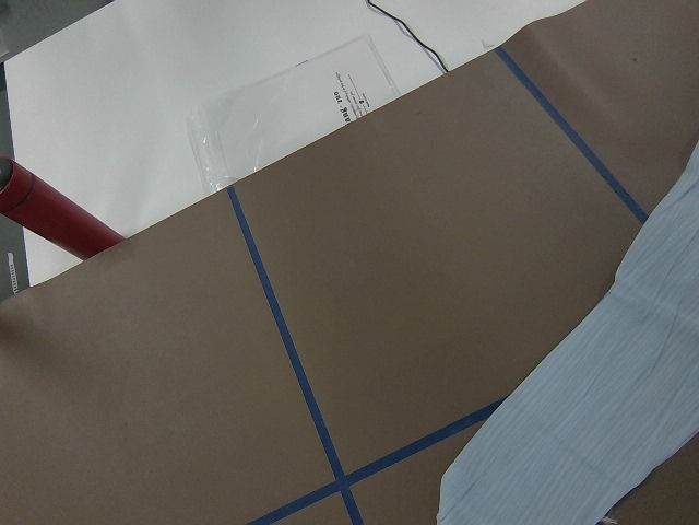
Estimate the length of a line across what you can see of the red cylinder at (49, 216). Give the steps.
Physical span ≈ 5.5 cm
Edges: (38, 233), (63, 196)
Span in the image = √((63 − 38)² + (233 − 196)²) = 45 px
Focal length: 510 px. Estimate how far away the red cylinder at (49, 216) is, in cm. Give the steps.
Distance = focal length × physical span ÷ span in the image = 510 × 5.5 ÷ 45 = 62.3 cm
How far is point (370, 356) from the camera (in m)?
0.548
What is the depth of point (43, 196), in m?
0.613
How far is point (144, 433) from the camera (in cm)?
57.1
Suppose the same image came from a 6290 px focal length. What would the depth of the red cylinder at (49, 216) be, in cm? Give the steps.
Distance = focal length × physical span ÷ span in the image = 6290 × 5.5 ÷ 45 = 768.8 cm
